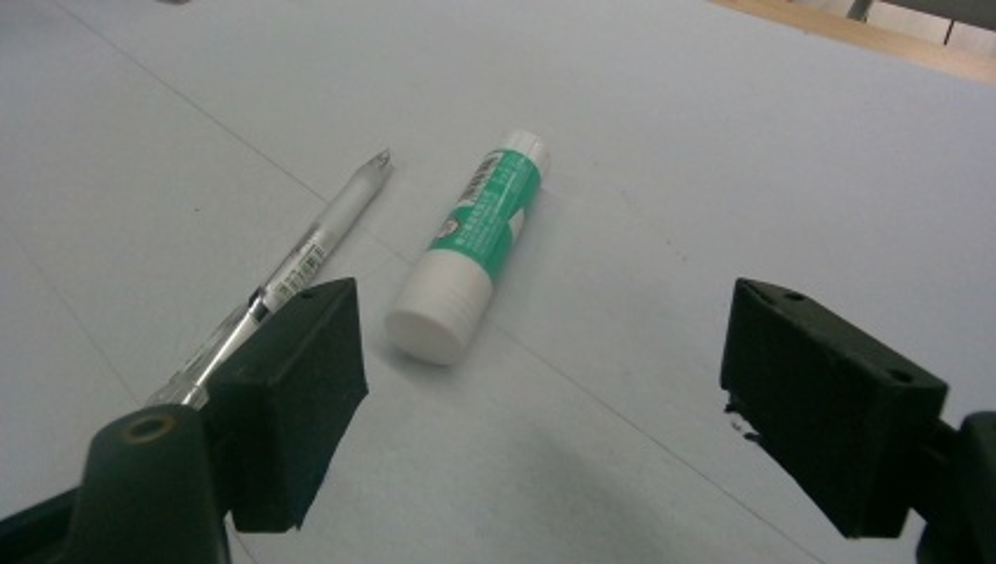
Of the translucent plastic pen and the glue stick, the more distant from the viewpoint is the translucent plastic pen.
